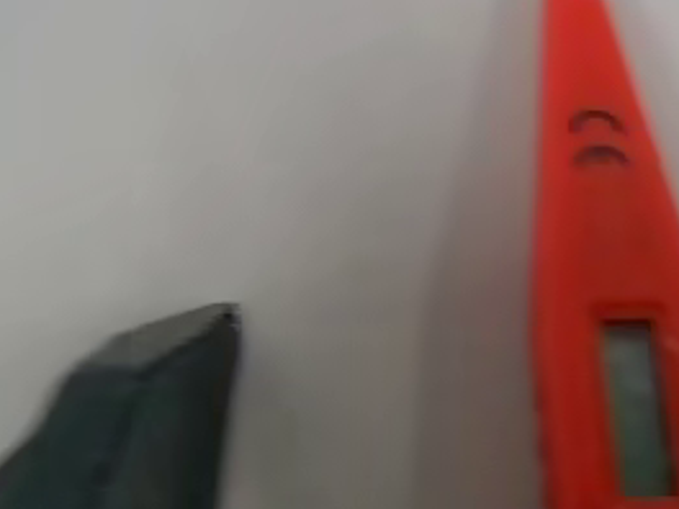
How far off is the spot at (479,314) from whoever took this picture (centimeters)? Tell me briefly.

Looks like 9.9 cm.

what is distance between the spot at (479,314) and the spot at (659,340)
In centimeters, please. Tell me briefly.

I get 1.9 cm.

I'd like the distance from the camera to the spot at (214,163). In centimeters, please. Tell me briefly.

It's about 10.9 cm away.

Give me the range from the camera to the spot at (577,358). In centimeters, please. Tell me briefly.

8.8 cm from the camera.

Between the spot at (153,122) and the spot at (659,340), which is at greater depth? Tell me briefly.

It would be the spot at (153,122).

